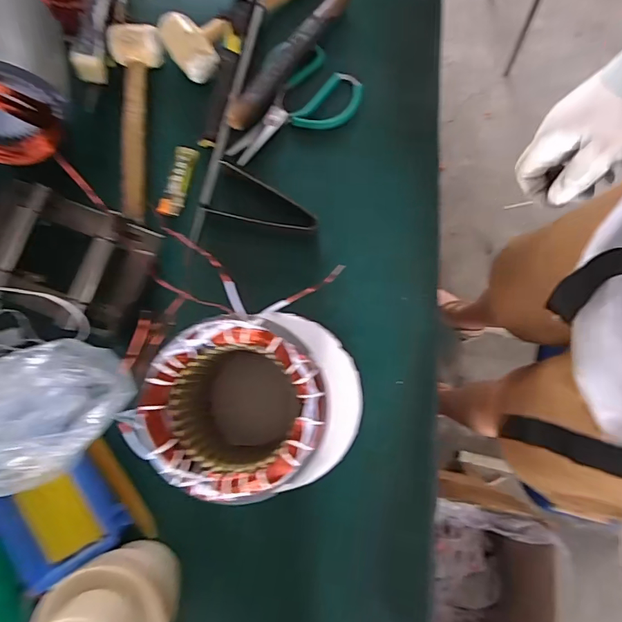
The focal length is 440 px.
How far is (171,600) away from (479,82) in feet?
5.621

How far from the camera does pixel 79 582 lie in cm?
38.1

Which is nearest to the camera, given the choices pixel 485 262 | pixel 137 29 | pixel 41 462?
pixel 41 462

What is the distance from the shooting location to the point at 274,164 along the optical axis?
55.5 cm

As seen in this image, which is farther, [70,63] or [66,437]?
[70,63]

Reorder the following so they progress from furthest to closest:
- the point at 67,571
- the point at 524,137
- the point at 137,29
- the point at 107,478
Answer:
the point at 524,137 > the point at 137,29 > the point at 107,478 > the point at 67,571

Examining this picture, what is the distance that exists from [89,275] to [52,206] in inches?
3.46

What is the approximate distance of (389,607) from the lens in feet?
1.753

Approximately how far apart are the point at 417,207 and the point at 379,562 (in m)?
0.469

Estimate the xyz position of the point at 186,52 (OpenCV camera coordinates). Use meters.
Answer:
(-0.150, -0.310, 0.538)

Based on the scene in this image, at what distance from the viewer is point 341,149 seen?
0.564 metres

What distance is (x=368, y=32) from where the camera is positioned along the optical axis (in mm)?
591

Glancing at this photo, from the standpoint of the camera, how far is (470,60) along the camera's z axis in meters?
1.599

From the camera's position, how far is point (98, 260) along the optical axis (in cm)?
51.9

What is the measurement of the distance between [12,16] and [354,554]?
2.441 feet

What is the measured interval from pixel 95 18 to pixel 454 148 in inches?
46.01

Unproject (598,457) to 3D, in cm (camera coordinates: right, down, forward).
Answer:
(24.9, 12.7, 37.5)

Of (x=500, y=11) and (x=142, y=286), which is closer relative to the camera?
(x=142, y=286)

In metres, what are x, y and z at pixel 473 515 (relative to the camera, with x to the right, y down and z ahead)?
(0.330, 0.418, 0.882)

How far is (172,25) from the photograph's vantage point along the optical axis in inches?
21.51

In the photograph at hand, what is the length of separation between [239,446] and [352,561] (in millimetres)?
248

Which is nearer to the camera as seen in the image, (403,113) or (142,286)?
(142,286)

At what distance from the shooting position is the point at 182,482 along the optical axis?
0.338 metres
